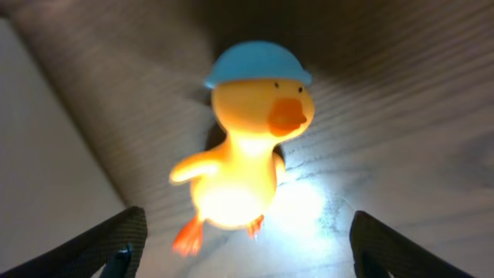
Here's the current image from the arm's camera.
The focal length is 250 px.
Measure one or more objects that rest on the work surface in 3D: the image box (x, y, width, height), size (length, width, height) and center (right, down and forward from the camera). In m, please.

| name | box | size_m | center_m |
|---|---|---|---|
| yellow duck toy | [170, 41, 145, 215] | [0.126, 0.055, 0.050] | [-0.005, 0.010, 0.147] |

